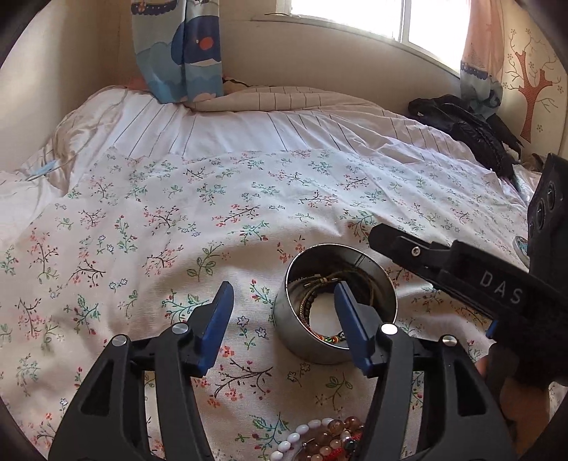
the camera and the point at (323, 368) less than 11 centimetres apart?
No
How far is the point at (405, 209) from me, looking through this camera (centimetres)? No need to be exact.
The point at (405, 209) sits about 29 centimetres away.
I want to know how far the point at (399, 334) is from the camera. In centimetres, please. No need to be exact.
Depth: 7 centimetres.
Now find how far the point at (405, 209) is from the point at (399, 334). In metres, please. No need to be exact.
Roughly 0.27 metres.
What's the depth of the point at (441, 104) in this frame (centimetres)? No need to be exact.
Maybe 68 centimetres.
